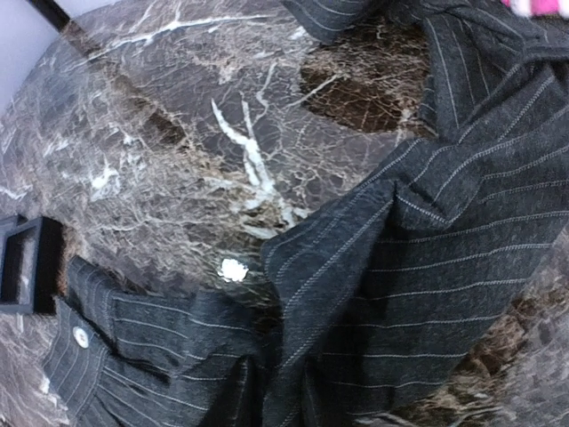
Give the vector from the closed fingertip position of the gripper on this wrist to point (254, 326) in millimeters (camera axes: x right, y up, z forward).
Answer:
(-10, 4, 30)

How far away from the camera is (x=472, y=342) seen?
9.1 centimetres

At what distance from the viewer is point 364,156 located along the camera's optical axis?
138 mm

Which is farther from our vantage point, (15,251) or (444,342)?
(15,251)

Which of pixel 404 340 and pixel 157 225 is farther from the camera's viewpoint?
pixel 157 225

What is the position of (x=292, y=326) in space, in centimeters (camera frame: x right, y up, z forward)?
(0.5, -3.6, 9.4)

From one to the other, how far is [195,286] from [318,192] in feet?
0.24

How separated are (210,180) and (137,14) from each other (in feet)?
0.90

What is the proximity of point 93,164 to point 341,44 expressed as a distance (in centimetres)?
19.3

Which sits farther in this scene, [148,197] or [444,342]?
[148,197]

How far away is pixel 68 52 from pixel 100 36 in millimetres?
75

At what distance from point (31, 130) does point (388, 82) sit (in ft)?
1.21

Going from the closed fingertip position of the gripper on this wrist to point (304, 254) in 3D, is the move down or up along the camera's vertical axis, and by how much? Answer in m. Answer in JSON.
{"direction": "up", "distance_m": 0.038}

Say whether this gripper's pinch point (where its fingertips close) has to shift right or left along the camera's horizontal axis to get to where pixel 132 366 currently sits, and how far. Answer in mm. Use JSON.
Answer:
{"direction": "left", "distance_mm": 71}

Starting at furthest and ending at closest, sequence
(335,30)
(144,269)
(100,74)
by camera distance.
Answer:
(100,74), (144,269), (335,30)

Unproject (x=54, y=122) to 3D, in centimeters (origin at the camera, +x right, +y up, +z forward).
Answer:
(-23.0, 9.5, 24.8)

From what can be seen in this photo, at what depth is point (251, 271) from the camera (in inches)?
5.34

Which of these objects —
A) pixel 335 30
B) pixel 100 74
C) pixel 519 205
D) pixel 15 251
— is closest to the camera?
pixel 519 205

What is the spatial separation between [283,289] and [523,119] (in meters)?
0.12

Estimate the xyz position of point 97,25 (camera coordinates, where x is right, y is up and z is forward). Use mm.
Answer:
(-245, 258, 311)

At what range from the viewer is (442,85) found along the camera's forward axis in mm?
121

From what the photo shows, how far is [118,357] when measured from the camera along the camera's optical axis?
0.417ft

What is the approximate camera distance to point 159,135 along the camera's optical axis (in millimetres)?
184

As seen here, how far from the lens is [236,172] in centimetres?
15.6

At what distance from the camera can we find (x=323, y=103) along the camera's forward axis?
0.507 feet

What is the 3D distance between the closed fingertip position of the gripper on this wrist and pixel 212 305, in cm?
4.3

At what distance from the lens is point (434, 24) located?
0.13 m
